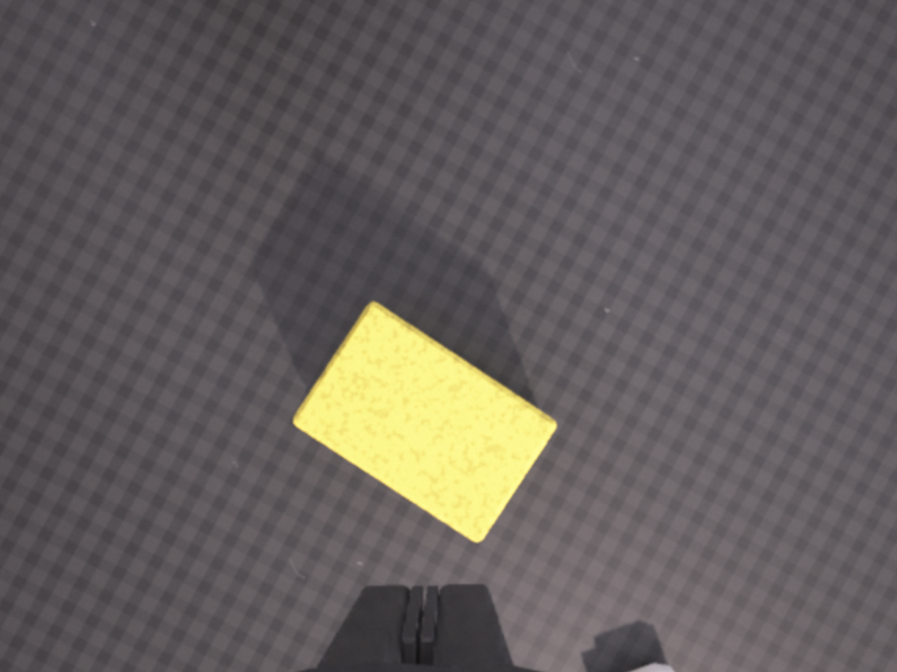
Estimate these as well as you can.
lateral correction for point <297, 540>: Left
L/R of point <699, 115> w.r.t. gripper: Right
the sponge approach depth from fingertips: 4.0 inches
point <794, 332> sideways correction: 6.3 inches to the right
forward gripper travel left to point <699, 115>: 5.4 inches
